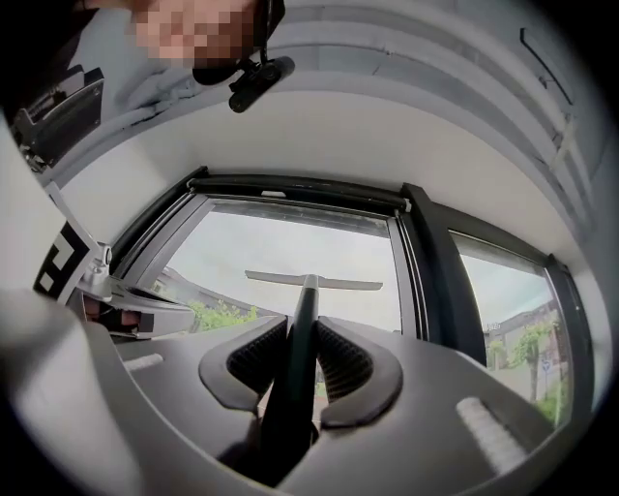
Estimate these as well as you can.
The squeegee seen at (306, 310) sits 11.5 centimetres from the camera.
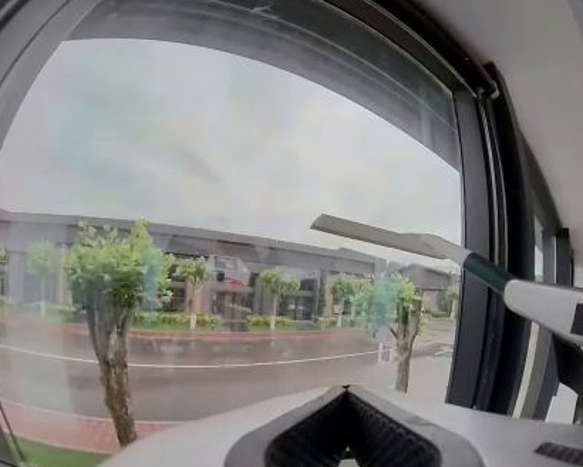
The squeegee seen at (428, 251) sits 20.5 centimetres from the camera.
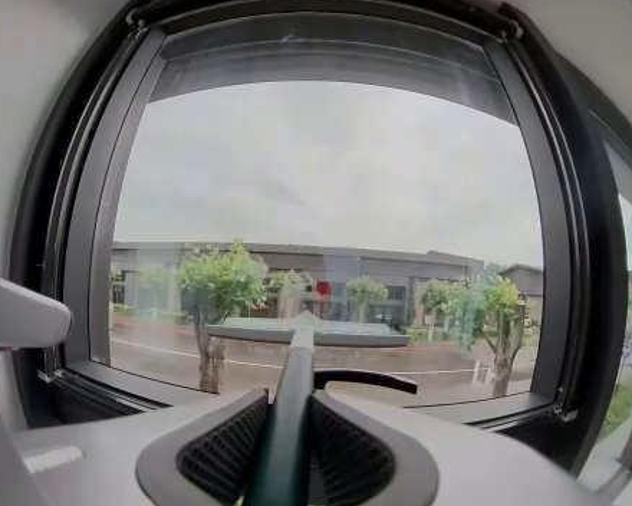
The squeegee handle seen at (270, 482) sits 5.0 centimetres from the camera.
